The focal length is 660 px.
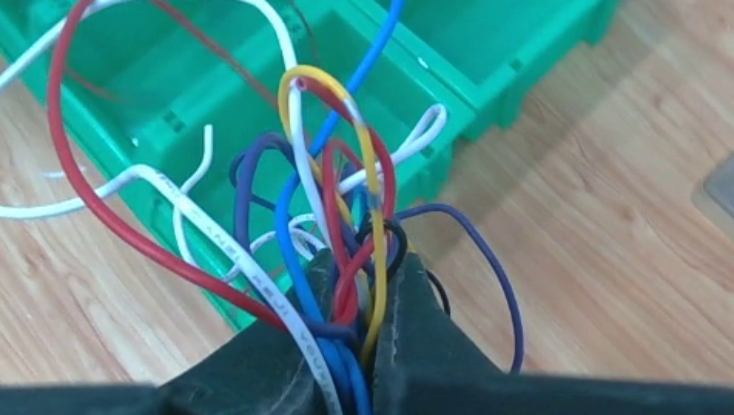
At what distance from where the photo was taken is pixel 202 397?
73mm

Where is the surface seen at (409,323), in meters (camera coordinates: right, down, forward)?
(0.007, 0.017, 0.101)

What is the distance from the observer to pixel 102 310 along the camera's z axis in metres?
0.433

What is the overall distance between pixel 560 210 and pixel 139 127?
0.293 metres

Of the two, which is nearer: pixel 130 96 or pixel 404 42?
pixel 404 42

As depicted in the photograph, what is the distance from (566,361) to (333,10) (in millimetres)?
250

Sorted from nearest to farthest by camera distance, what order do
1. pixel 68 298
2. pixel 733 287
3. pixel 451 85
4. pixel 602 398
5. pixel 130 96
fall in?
pixel 602 398 < pixel 451 85 < pixel 733 287 < pixel 68 298 < pixel 130 96

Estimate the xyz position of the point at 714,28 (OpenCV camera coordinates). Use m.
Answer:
(0.241, -0.124, 0.446)

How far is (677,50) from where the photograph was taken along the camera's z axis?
0.444 metres

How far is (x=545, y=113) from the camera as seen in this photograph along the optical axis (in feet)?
1.446

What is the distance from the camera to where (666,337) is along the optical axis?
1.274 feet

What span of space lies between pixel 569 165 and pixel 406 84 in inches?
4.92

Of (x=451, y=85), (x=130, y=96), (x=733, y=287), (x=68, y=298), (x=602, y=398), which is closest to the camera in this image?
(x=602, y=398)

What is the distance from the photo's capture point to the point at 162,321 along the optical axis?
16.76 inches

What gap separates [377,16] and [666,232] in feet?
0.732

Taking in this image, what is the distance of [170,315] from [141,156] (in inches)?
4.19

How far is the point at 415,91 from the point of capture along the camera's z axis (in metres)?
0.383

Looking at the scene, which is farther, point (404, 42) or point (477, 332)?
point (477, 332)

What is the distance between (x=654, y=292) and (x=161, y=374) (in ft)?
1.008

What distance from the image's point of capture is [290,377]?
0.083m

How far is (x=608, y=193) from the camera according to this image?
0.419 m

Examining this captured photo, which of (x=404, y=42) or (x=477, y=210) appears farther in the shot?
(x=477, y=210)

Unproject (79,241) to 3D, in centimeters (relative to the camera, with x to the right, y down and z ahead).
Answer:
(-19.3, 2.3, 44.9)
